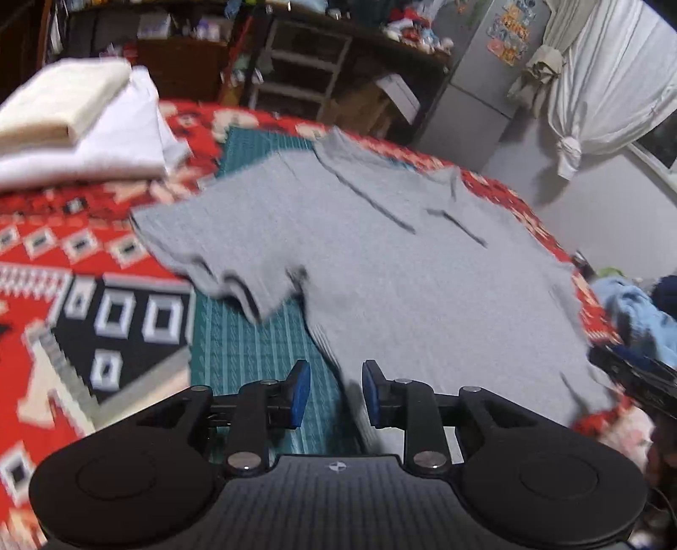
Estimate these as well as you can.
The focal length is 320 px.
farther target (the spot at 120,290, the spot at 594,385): The spot at 594,385
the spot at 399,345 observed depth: 22 cm
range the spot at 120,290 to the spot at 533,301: 42 cm
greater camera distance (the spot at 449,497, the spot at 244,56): The spot at 244,56
